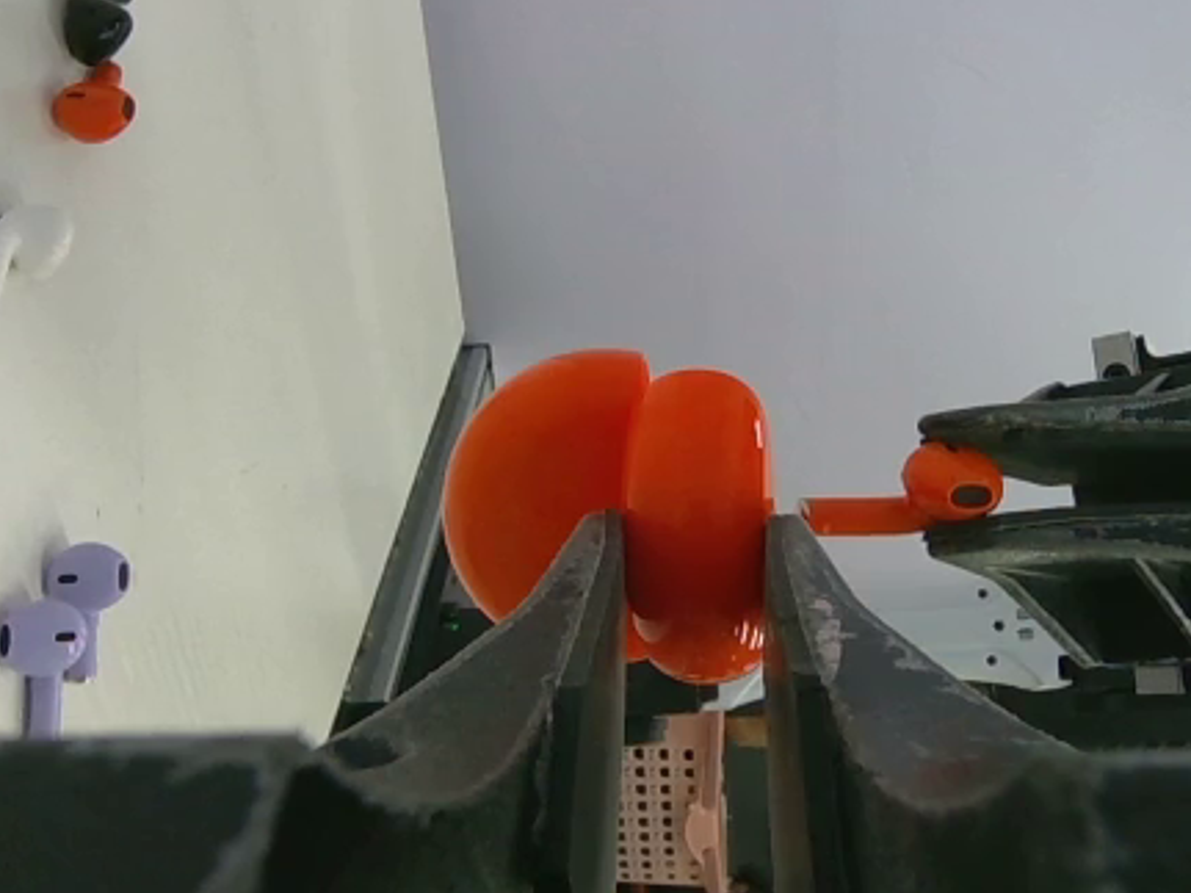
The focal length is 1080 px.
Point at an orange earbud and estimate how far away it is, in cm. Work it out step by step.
Position in the image: (95, 109)
Opposite edges: (65, 130), (123, 89)
Apparent size = √((123 - 65)² + (130 - 89)²) = 71 px
Physical size ≈ 1.6 cm
Distance from the camera = focal length × physical size / apparent size = 1080 × 1.6 / 71 = 24.3 cm
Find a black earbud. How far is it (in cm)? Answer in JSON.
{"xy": [95, 26], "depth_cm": 25.2}
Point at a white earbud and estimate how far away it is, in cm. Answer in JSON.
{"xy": [34, 236], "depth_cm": 22.5}
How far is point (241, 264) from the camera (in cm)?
35.7
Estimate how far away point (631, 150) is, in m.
0.77
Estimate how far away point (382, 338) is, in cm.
53.9
